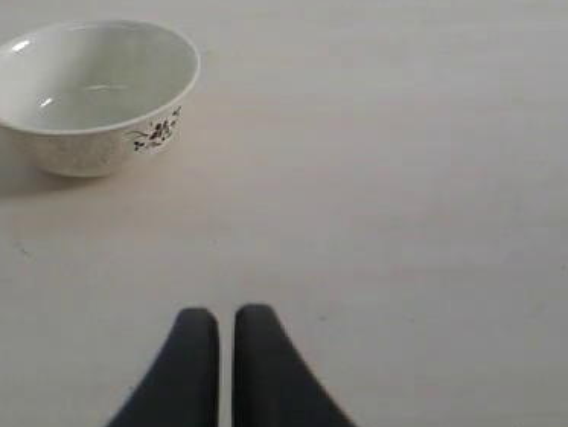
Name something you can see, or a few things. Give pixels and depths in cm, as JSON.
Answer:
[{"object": "white bowl", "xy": [89, 95], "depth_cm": 46.1}]

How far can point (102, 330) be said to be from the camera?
33.6 centimetres

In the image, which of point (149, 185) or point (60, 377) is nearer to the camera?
point (60, 377)

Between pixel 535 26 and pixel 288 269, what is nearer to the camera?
pixel 288 269

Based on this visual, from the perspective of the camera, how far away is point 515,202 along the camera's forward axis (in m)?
0.41

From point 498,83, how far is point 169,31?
0.22 meters

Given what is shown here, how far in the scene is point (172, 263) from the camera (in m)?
0.37

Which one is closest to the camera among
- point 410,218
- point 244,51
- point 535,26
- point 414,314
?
point 414,314

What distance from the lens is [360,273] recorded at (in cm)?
36.9

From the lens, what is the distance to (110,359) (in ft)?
1.07

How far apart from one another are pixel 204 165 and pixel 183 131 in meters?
0.04

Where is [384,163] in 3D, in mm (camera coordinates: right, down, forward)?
(58, -29, 437)

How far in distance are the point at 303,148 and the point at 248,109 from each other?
55 millimetres

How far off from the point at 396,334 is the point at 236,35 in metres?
0.30

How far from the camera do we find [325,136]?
0.46m

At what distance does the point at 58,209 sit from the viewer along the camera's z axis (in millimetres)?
398

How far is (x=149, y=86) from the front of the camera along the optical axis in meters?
0.45

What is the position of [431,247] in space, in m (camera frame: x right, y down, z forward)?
(0.073, 0.017, 0.385)
